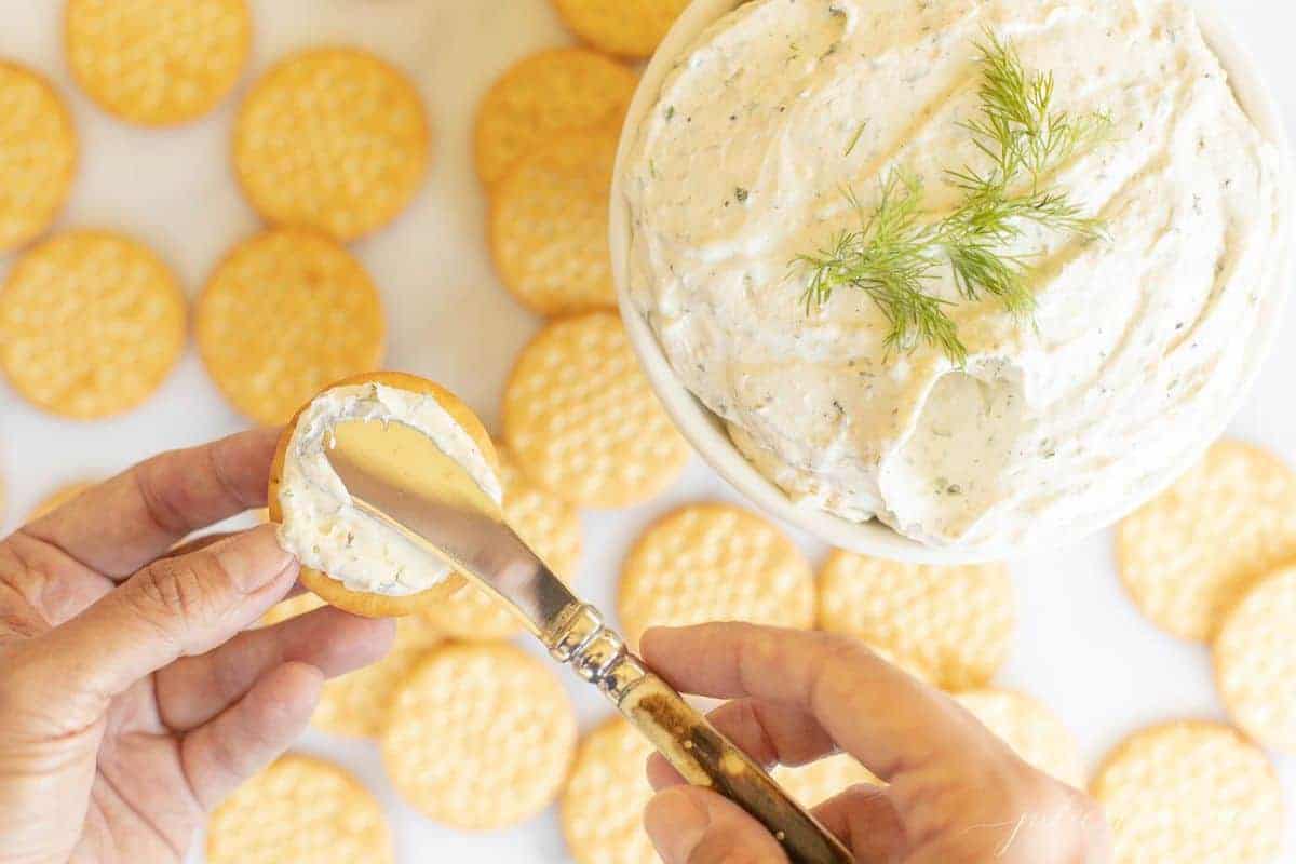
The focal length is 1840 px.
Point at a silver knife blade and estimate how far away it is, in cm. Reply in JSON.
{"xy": [446, 514], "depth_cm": 36.4}
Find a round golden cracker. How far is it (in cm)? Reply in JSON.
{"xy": [333, 584], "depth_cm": 37.0}
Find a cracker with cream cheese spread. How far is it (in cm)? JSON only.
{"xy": [328, 532], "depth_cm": 36.5}
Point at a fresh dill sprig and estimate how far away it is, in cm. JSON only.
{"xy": [974, 218], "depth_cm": 33.1}
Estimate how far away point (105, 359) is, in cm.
44.0
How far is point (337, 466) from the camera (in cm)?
36.3
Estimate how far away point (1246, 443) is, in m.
0.452
